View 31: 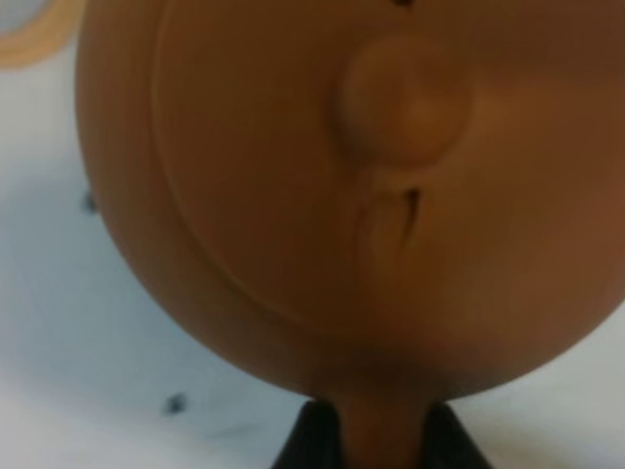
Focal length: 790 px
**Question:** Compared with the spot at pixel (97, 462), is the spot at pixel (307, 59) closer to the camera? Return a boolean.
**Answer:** true

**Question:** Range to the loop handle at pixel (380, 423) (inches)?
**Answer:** 3.9 inches

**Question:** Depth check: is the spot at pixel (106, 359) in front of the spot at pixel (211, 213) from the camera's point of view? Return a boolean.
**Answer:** false

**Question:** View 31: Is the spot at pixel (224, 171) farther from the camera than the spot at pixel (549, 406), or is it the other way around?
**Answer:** the spot at pixel (549, 406)

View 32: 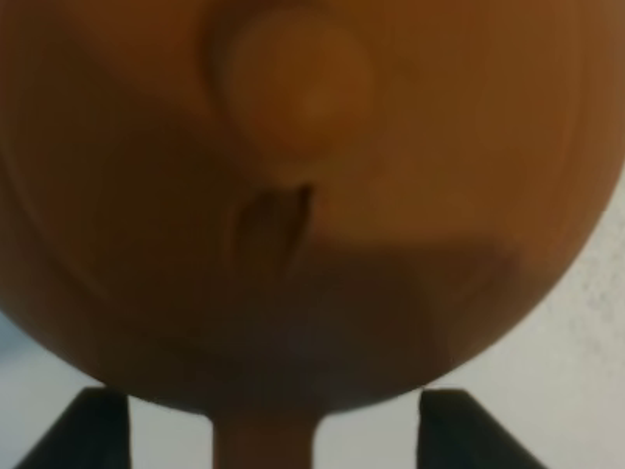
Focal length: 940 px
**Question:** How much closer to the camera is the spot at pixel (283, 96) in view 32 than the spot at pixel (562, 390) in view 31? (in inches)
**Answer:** 6.3 inches

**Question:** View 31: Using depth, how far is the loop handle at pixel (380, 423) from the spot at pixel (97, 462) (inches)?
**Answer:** 9.8 inches

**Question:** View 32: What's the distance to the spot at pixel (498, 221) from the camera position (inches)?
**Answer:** 3.9 inches

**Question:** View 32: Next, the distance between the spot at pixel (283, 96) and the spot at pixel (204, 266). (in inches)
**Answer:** 0.8 inches

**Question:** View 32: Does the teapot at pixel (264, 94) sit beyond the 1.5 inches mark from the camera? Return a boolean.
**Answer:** true

